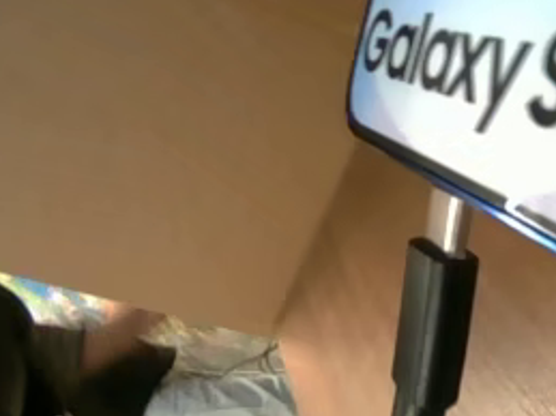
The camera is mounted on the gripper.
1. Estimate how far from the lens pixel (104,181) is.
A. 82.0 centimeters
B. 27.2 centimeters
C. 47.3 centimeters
A. 82.0 centimeters
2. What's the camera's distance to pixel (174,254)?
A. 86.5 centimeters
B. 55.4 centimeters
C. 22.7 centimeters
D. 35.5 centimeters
A. 86.5 centimeters
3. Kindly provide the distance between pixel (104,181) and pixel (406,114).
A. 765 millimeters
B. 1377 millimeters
A. 765 millimeters
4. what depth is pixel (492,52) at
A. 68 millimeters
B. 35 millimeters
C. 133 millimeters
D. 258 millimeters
A. 68 millimeters
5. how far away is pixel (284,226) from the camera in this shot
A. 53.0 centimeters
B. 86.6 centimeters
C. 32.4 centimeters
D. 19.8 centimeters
B. 86.6 centimeters
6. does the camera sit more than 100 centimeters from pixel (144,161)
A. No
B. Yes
A. No
